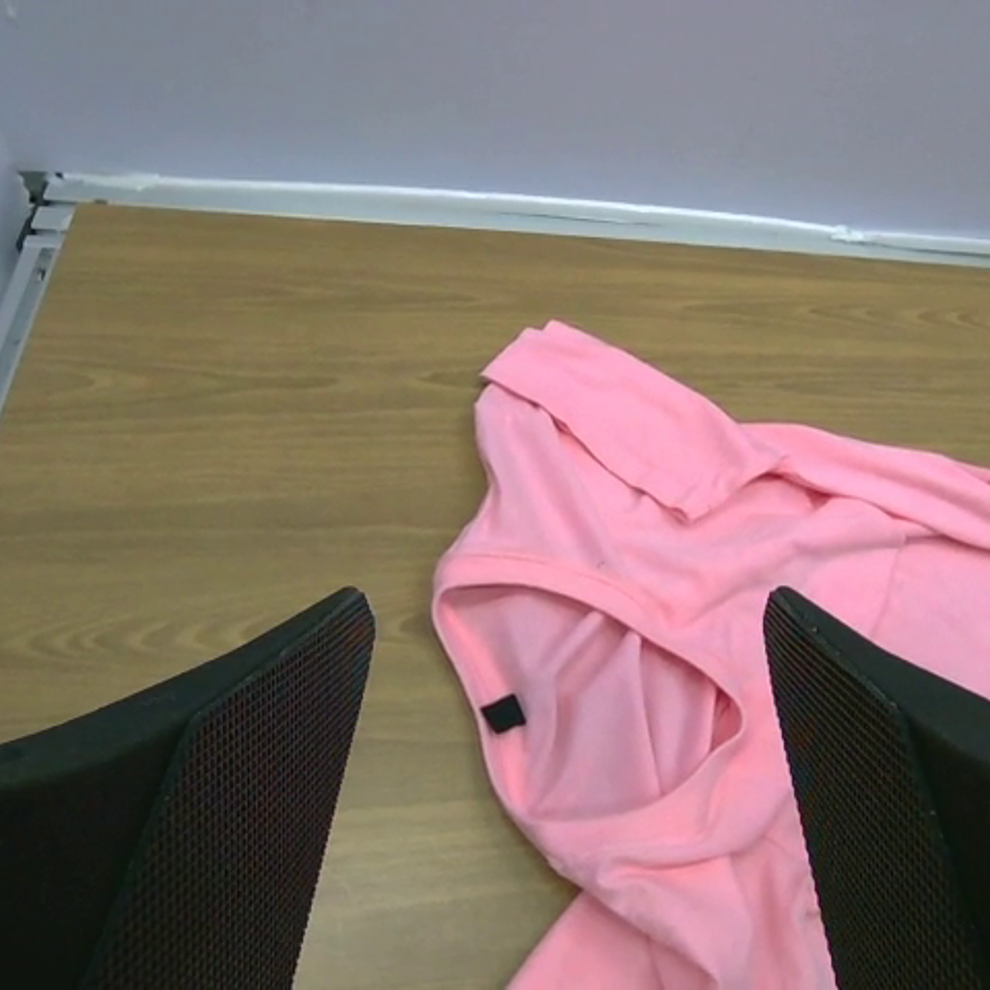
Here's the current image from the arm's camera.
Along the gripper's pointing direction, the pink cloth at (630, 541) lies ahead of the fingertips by 19.5 cm.
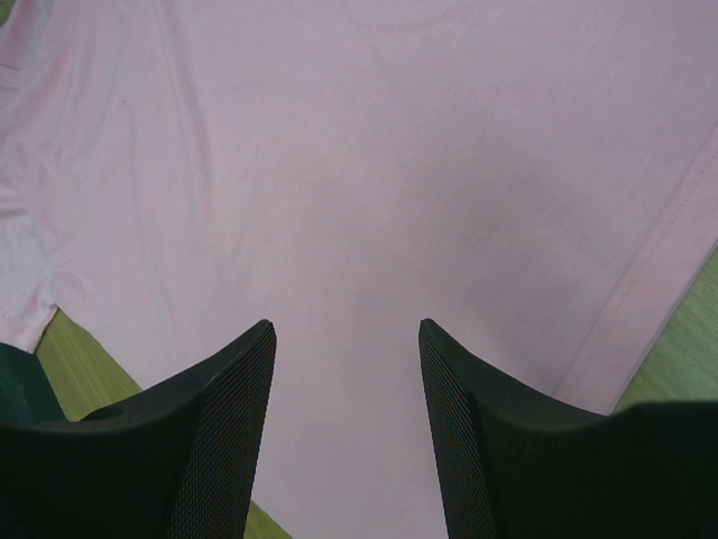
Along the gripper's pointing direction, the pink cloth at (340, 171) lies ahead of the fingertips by 13.1 cm.
